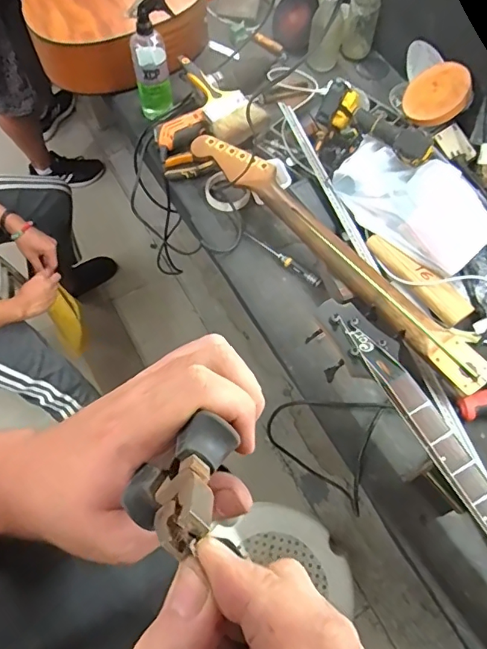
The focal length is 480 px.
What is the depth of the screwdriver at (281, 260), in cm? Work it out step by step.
Edge pixels: (244, 231), (319, 286)
Actual size parallel to the image plane: about 16.7 cm
Size in pixels = sqrt((319 - 244)^2 + (286 - 231)^2) = 93 px
Depth = focal length * actual size / size in pixels = 480 * 16.7 / 93 = 86.2 cm
